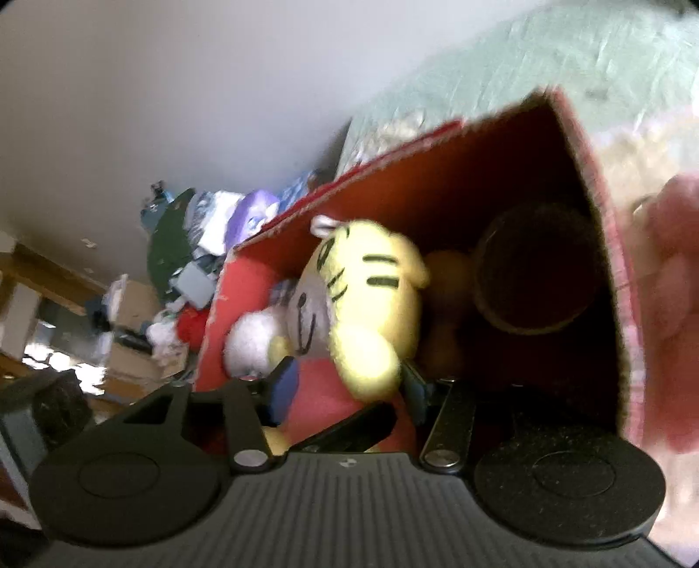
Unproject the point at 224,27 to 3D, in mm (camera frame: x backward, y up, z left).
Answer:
(-397, 431, 203)

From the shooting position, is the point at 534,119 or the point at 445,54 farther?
the point at 445,54

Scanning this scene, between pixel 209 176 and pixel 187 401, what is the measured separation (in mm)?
795

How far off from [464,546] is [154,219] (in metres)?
1.06

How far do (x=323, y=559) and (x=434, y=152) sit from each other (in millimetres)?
177

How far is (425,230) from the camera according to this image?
0.22m

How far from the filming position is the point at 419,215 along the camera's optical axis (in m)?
0.21

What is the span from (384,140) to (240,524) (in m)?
0.50

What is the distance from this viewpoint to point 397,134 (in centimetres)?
43.9

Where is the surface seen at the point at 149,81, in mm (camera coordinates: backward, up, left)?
(-479, 411, 399)

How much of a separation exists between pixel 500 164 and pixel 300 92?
19.68 inches

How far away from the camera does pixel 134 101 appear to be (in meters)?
0.52

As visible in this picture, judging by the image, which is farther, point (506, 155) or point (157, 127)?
point (157, 127)

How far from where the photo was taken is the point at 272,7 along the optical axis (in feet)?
1.21

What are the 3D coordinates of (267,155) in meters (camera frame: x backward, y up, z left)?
(-0.679, 0.285, 0.175)

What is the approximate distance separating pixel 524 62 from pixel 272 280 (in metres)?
0.42

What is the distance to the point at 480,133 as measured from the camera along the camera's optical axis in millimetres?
142

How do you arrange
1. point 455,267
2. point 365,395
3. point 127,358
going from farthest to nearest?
point 127,358
point 455,267
point 365,395

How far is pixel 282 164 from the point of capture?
2.299ft

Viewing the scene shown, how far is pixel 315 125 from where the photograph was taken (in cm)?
59.5

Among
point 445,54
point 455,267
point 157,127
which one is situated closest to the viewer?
point 455,267

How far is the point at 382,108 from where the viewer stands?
508mm

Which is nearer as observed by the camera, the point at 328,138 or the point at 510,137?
the point at 510,137
